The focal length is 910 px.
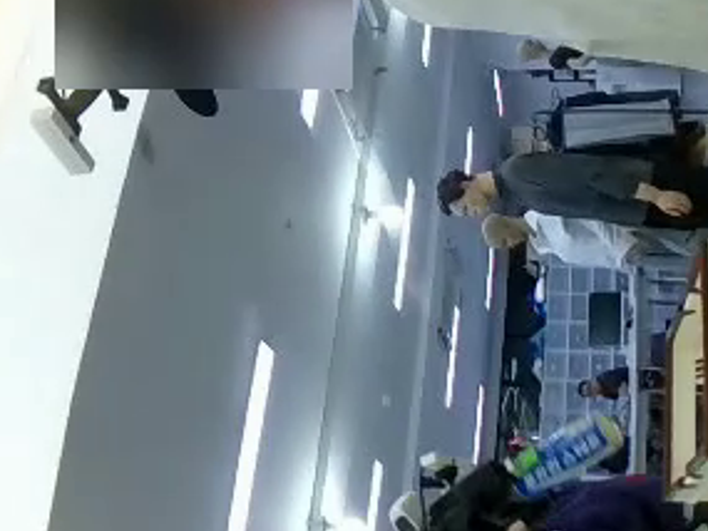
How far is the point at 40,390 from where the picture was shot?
2325 millimetres

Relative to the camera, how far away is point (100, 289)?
250.4cm

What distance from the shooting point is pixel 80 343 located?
2.348m

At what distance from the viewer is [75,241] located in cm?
256.6

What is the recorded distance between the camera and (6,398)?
233.8 cm
